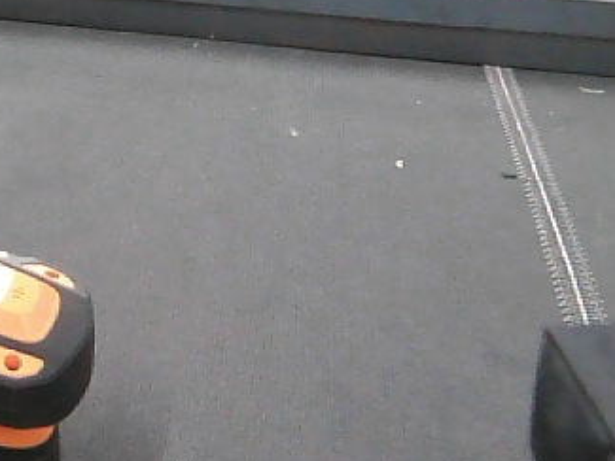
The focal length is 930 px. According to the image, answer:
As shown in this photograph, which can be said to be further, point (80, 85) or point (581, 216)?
point (80, 85)

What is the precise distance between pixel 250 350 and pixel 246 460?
8.1 centimetres

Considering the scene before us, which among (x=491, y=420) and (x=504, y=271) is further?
(x=504, y=271)

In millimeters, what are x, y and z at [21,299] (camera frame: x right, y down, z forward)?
(-106, 26, 345)

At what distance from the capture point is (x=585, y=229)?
710 millimetres

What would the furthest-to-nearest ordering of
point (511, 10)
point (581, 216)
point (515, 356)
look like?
point (511, 10), point (581, 216), point (515, 356)

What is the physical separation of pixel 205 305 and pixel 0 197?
0.190 metres

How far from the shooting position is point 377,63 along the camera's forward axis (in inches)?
35.87

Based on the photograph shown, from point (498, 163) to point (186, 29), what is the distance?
0.345 m

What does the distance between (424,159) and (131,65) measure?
0.295 metres

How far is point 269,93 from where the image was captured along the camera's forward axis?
0.841 metres

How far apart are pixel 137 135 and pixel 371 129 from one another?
0.656ft

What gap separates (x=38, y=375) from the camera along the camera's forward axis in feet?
1.086

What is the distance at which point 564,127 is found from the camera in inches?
32.84

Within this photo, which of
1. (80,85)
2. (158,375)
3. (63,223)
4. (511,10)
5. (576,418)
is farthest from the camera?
(511,10)

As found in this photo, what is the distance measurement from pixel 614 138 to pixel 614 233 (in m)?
0.147

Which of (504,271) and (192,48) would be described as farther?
(192,48)

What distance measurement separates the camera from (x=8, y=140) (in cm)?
73.5

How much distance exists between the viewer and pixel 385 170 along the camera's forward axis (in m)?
0.750

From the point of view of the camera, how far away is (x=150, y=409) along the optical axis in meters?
0.521

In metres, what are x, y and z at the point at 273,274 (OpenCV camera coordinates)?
(-0.023, 0.029, 0.630)

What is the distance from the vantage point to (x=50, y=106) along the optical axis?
0.786 metres

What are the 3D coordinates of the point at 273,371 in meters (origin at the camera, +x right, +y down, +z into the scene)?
(-0.020, 0.081, 0.556)
